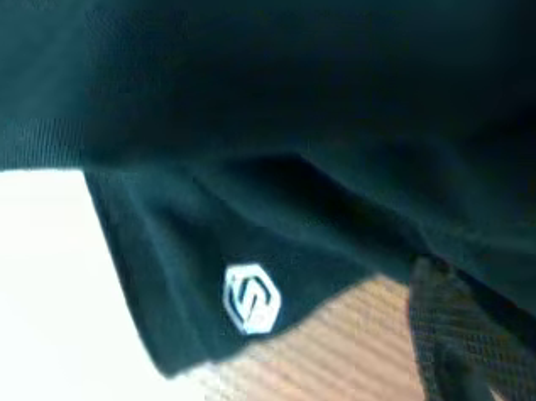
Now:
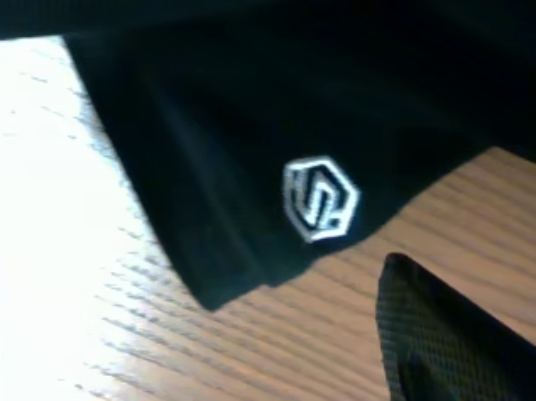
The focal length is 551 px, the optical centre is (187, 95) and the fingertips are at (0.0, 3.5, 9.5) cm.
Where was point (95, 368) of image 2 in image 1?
out of view
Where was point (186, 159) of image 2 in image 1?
[154, 258]
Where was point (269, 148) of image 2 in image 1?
[216, 256]
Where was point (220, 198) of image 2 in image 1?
[178, 287]
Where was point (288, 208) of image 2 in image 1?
[226, 302]
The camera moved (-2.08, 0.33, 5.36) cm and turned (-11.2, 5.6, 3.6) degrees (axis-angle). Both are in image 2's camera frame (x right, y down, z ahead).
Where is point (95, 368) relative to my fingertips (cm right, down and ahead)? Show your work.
In image 1: out of view, so can't triangulate
Estimated depth: about 14.4 cm
Right of the camera = (x - centre x) * depth / focal length = (95 - 187) * 14.4 / 551 = -2.4 cm
Down from the camera = (y - centre y) * depth / focal length = (368 - 95) * 14.4 / 551 = 7.1 cm
Offset = (right, down, depth) - fingertips = (-2.4, 7.1, 14.4) - (0.0, 3.5, 9.5) = (-2.4, 3.6, 4.9) cm
If I closed now, would that point be between the fingertips? no
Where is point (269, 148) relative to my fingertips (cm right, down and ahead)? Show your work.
In image 1: (216, 256)
Lens distortion: small
Without the rotation = (216, 256) rotated by (11.2, -5.6, -3.6) degrees = (168, 144)
Parallax in x = 168 - 269 = -101 px
Pixels from centre = 168 - 187 = -19 px
Depth = (focal length * move right - pixels from centre * move ahead) / parallax = (551 * (-2.08) - (-19) * 5.36) / (-101) = (-1146.08 - (-101.84)) / (-101) = -1044.24 / (-101) = 10.3 cm
Right of the camera = (x - centre x) * depth / focal length = (269 - 187) * 10.3 / 551 = 1.5 cm
Down from the camera = (y - centre y) * depth / focal length = (148 - 95) * 10.3 / 551 = 1.0 cm
Offset = (right, down, depth) - fingertips = (1.5, 1.0, 10.3) - (0.0, 3.5, 9.5) = (1.5, -2.5, 0.8) cm
If I closed now, would that point be between the fingertips? no
